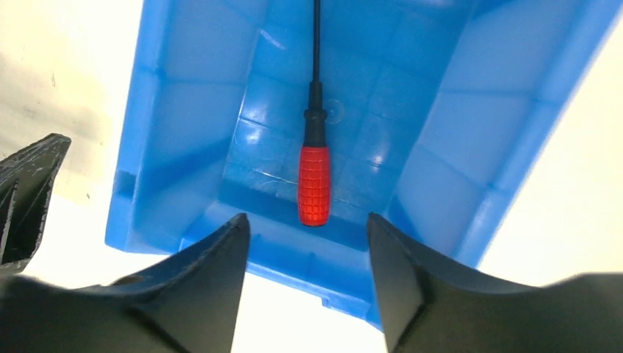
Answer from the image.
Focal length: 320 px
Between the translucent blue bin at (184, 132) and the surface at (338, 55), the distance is 4.7 inches.
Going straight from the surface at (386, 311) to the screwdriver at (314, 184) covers 4.8 inches.
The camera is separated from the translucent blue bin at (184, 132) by 6.3 inches.
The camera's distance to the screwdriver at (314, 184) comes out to 8.7 inches.
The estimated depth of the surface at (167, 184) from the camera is 6.3 inches.
